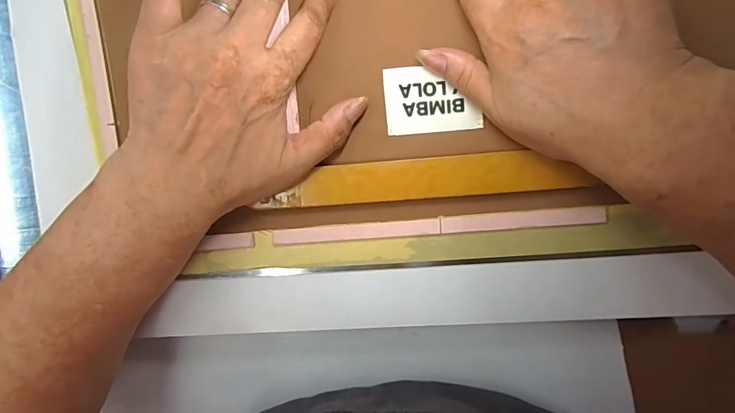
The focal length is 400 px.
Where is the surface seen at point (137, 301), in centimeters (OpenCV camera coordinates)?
(-12.9, 5.3, 22.7)

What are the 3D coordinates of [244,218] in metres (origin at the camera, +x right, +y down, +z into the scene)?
(-0.081, 0.008, 0.266)

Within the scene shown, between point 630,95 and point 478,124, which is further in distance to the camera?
point 478,124

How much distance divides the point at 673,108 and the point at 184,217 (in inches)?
9.24

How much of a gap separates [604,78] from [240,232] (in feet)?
0.730

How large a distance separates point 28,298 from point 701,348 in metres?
0.417

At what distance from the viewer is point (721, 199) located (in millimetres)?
173

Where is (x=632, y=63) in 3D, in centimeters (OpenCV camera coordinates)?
(11.5, -6.2, 17.5)

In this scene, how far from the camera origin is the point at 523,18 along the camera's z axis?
0.635 ft

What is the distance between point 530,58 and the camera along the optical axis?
0.199 m

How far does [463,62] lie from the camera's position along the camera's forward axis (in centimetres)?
23.1

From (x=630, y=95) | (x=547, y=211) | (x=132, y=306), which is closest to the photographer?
(x=630, y=95)

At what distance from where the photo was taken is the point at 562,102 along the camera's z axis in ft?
0.643

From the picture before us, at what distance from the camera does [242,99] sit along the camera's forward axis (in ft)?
0.683

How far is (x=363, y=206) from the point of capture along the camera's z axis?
0.258m

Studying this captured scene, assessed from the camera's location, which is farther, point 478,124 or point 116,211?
point 478,124

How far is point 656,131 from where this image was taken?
0.174 m

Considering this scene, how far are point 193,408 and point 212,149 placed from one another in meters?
0.221

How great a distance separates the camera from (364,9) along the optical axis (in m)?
0.245

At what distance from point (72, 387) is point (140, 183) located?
12.7cm

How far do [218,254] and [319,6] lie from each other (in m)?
0.169

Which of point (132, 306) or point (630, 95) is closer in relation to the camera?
point (630, 95)

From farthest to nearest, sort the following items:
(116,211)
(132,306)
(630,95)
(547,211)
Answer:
(547,211), (132,306), (116,211), (630,95)
